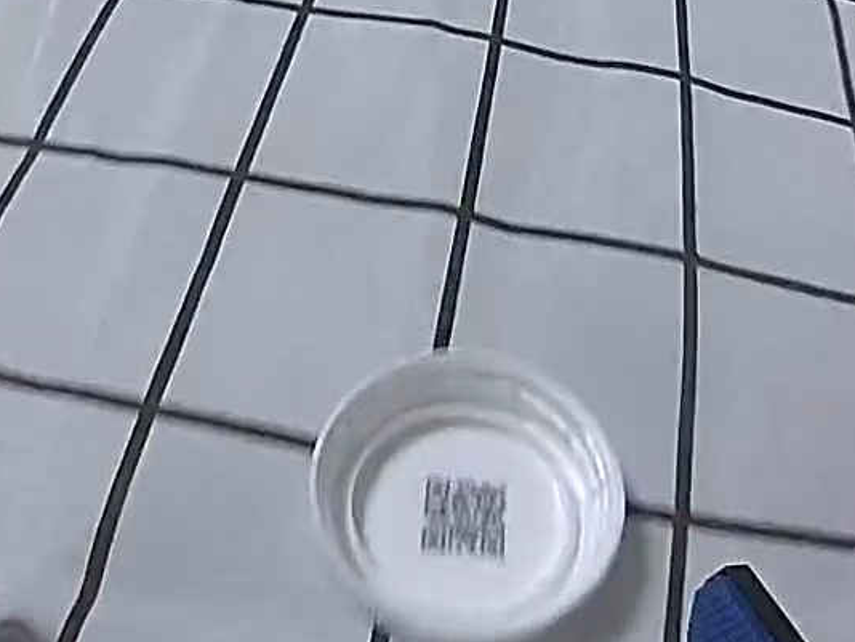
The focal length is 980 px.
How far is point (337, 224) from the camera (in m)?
0.160
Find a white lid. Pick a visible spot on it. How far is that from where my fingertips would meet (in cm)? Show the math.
Where the fingertips would meet: at (341, 563), depth ≈ 13.1 cm
White lid: at (469, 490), depth ≈ 13.1 cm
Forward = object depth - fingertip depth = 13.1 - 13.1 = 0.0 cm
Right of the fingertips ≈ 1.7 cm
Down from the fingertips ≈ -1.0 cm
Total distance = sqrt(forward^2 + right^2 + down^2) = sqrt(0.0^2 + 1.7^2 + (-1.0)^2) = 2.0 cm
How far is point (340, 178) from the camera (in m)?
0.166
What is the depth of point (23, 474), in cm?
13.3
